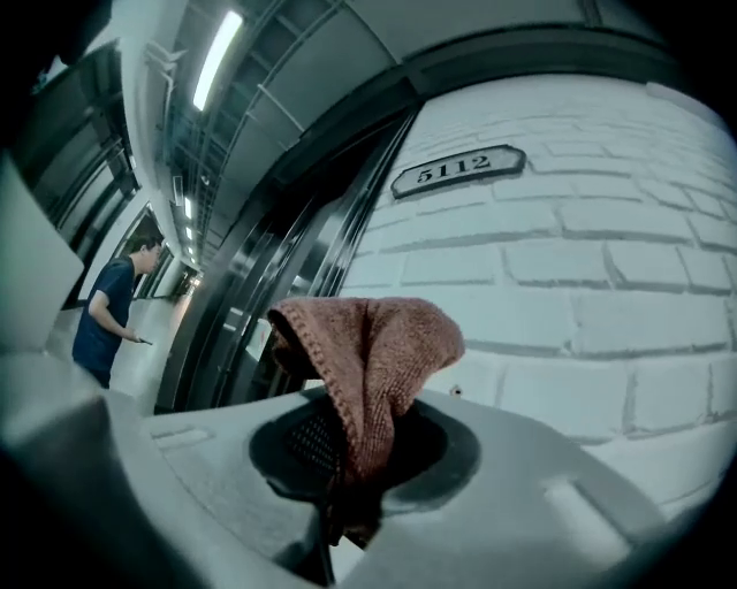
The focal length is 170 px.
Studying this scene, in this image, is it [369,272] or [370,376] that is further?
[369,272]

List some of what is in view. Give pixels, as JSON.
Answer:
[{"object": "cloth", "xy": [369, 358]}]

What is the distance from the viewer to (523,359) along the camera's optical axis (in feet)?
0.372

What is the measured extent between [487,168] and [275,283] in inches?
44.32

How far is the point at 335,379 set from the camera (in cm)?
6.2

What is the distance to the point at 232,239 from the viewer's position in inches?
69.13

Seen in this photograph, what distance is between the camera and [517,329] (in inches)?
4.99

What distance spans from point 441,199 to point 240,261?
2.096 m

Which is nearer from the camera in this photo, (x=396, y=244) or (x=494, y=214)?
(x=494, y=214)

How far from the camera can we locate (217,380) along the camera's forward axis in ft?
2.522

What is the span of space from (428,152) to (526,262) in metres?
0.414

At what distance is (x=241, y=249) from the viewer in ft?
5.540

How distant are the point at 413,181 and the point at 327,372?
381mm

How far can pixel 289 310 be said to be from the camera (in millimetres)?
66

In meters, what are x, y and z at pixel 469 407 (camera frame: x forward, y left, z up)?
(0.063, -0.044, -0.050)

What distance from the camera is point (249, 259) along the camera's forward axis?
167.3 centimetres

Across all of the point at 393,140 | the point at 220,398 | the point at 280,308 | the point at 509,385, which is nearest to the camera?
the point at 280,308

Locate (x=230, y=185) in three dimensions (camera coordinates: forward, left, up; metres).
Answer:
(1.918, 2.058, 1.602)
